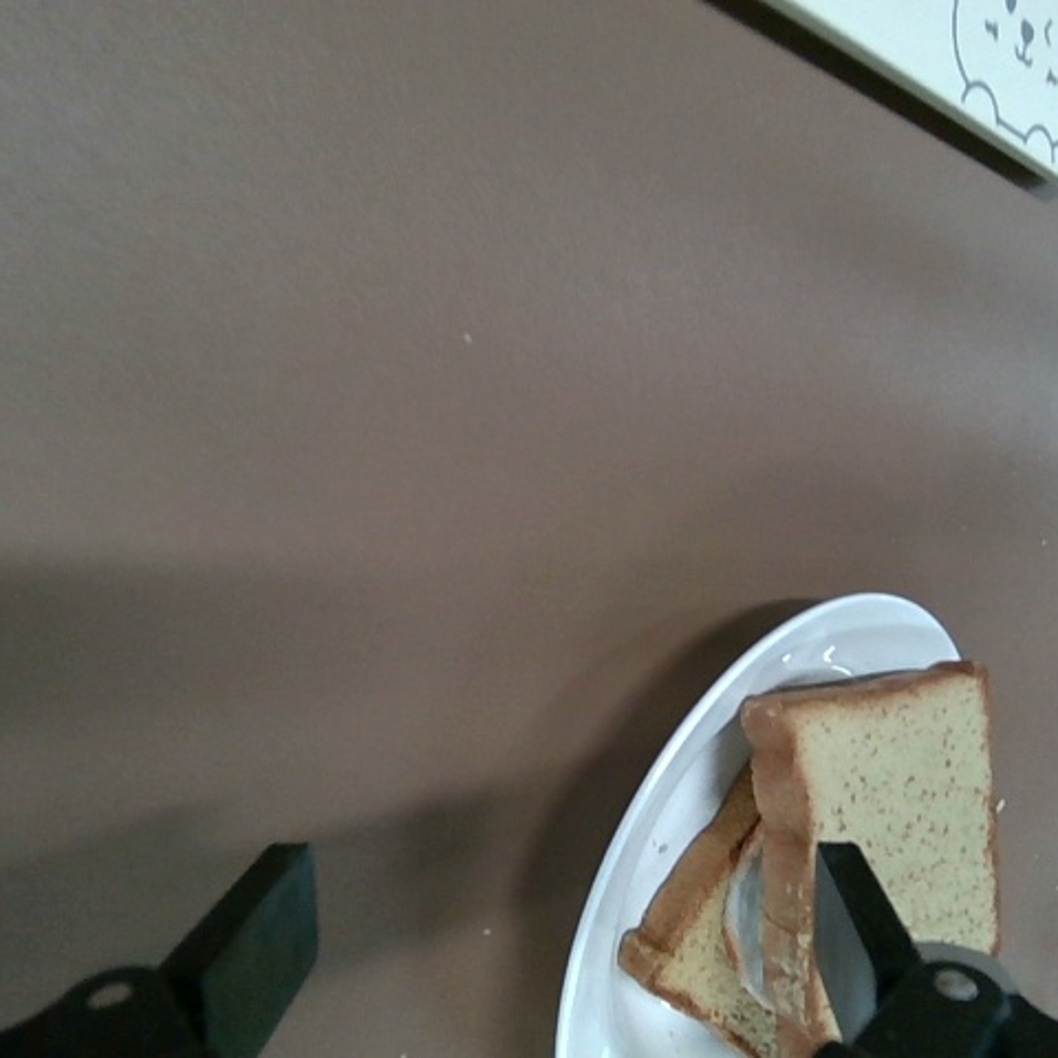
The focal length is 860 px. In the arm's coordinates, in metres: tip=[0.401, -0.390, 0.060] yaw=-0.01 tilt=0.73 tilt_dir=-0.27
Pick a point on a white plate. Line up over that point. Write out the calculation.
White plate: pixel (860, 633)
Where the gripper would land: (406, 741)
Gap right in the image ≈ 0.151 m
Gap up in the image ≈ -0.004 m
Image right, in the arm's axes = (cos(yaw), sin(yaw)) = (cos(-0.01), sin(-0.01)) = (1.000, -0.010)
Image up, in the arm's axes = (-sin(yaw), cos(yaw)) = (0.010, 1.000)
Move = gap right · image right + gap up · image up = 0.151 · (1.000, -0.010) + (-0.004) · (0.010, 1.000) = (0.151, -0.006) m
Goal = tip + move = (0.401, -0.390) + (0.151, -0.006) = (0.552, -0.396) m
Distance to move = √(0.151² + (-0.006)²) = 0.151 m
Lined up before moving (within 0.02 m)? 0.151 ≥ 0.02, so no
